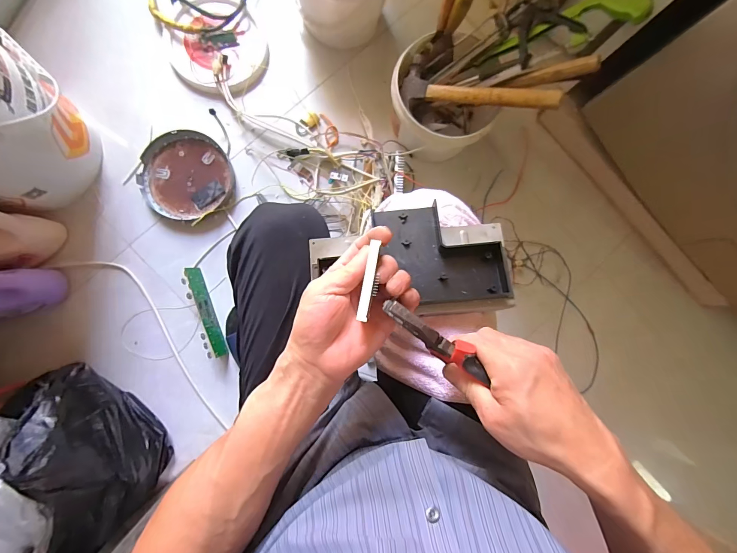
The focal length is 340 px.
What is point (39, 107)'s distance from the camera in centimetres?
59.5

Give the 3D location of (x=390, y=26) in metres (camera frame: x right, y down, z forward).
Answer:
(0.054, -0.615, 0.842)

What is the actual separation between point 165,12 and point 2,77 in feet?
1.281

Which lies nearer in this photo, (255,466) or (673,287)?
(255,466)

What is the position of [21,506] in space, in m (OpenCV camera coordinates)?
(-0.503, 0.333, 0.496)

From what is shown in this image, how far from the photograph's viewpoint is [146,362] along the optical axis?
2.467 feet

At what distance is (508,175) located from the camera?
2.744ft

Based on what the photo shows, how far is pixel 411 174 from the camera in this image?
0.826 metres

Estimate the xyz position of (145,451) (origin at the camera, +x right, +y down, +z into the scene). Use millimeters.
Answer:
(-449, 353, 689)

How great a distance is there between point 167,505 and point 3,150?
62.9 centimetres

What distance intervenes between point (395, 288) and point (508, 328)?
640mm

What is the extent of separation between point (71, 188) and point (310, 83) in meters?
0.564

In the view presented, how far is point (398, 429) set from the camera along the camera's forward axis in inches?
15.39

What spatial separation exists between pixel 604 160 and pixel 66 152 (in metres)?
1.141

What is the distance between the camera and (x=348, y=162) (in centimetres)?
80.8

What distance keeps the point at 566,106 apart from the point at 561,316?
0.488 m

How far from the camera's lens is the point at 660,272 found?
862 mm

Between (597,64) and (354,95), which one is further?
(354,95)

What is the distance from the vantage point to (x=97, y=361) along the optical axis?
2.427ft

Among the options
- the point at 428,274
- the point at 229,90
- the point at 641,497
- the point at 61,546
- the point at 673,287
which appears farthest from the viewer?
the point at 673,287

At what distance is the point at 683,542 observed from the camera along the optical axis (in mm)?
256

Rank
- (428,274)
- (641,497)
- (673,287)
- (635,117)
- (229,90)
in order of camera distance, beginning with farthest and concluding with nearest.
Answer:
1. (673,287)
2. (229,90)
3. (635,117)
4. (428,274)
5. (641,497)
